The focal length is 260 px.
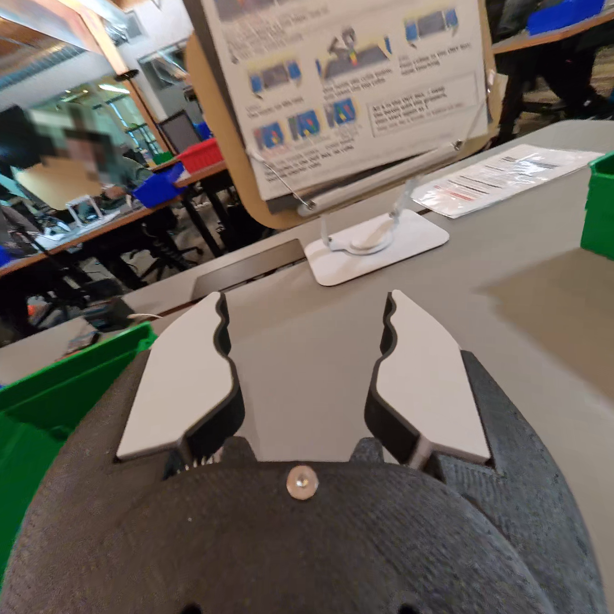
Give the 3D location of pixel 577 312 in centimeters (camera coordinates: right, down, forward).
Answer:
(27.3, 0.5, 26.0)

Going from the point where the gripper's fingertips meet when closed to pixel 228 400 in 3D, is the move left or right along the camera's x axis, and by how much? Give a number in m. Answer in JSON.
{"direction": "left", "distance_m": 0.020}

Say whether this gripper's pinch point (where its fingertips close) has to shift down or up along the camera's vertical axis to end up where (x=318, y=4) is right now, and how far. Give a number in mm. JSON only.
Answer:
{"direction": "up", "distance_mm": 314}

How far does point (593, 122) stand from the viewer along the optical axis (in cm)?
54.9

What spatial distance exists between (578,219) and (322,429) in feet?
1.45

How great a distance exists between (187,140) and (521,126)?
10.197ft

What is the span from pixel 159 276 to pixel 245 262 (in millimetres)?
2073

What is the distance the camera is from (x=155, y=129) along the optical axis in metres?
4.85

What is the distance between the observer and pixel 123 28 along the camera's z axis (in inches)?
184.21

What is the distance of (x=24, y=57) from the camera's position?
4428 millimetres

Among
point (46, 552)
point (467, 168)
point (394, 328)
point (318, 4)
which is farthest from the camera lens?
point (467, 168)

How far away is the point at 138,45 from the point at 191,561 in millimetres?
7654

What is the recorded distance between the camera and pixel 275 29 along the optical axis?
27.9cm

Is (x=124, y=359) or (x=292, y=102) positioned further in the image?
(x=124, y=359)

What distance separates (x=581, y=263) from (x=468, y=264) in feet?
0.37

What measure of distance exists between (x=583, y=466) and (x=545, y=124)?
3.43 metres

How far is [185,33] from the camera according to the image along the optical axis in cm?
496.4

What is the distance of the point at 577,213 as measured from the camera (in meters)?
0.36

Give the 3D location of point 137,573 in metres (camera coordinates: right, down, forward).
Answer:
(-0.026, 0.041, 0.040)

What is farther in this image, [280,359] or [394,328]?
[280,359]

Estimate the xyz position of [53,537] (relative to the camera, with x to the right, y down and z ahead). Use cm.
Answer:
(-4.5, 4.1, 4.6)

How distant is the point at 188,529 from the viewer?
0.04m

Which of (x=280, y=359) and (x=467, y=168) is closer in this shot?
(x=280, y=359)

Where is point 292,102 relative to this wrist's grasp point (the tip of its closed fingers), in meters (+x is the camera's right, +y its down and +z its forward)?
(-0.015, -0.222, 0.147)

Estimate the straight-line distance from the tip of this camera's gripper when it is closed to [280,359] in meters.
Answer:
0.21

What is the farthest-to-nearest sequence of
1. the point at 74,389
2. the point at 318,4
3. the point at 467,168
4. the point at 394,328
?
1. the point at 467,168
2. the point at 74,389
3. the point at 318,4
4. the point at 394,328

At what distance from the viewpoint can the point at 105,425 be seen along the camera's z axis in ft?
0.21
